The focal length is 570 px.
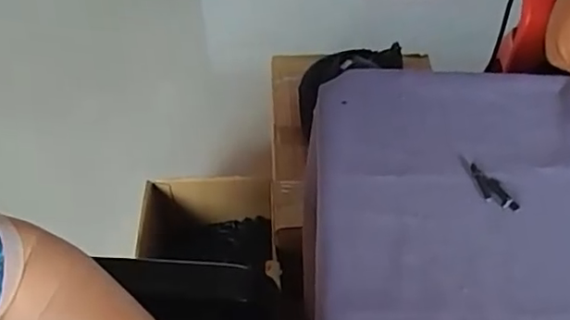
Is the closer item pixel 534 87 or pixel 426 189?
pixel 426 189

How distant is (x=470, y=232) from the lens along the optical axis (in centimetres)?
43.5

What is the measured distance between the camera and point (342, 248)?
1.376 feet

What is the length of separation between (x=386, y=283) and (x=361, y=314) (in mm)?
31

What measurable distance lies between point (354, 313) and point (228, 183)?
567 millimetres

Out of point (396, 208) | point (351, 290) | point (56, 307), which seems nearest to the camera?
point (56, 307)

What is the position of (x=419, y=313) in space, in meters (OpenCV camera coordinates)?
(0.092, 0.105, 0.390)

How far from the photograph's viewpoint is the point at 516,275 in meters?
0.41

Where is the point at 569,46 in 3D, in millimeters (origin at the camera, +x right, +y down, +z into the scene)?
(267, -107, 539)

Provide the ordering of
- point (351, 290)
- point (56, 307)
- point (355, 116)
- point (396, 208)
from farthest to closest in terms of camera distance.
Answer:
point (355, 116) > point (396, 208) > point (351, 290) > point (56, 307)

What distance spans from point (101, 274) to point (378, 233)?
20.1 cm

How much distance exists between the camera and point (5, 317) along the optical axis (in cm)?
33.1

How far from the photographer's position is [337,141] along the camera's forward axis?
501 millimetres

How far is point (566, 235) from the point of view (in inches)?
17.08

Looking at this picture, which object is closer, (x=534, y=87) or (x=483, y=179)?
(x=483, y=179)

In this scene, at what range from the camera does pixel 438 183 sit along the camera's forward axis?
465 millimetres

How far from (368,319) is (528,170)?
0.20 metres

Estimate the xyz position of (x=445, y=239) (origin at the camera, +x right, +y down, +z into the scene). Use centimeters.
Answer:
(12.1, 5.9, 43.0)

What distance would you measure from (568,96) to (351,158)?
222 millimetres

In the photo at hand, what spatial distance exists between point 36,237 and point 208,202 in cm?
61.8

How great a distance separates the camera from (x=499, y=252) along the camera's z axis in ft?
1.39

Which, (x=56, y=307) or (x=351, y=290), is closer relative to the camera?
(x=56, y=307)

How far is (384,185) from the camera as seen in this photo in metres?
0.46
